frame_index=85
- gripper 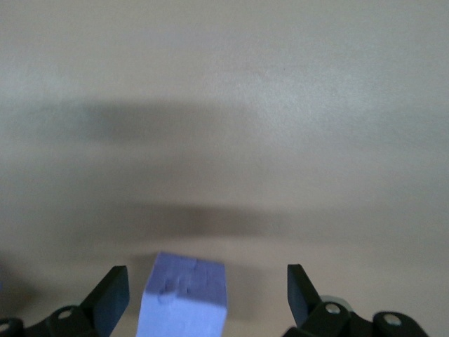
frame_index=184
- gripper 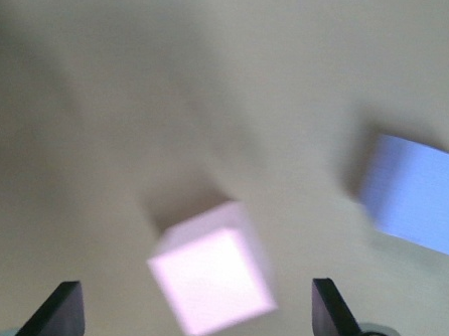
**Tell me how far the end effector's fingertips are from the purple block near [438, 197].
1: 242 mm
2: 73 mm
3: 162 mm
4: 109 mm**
3: 162 mm

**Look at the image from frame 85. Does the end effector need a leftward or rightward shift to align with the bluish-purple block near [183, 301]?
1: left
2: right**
1: left

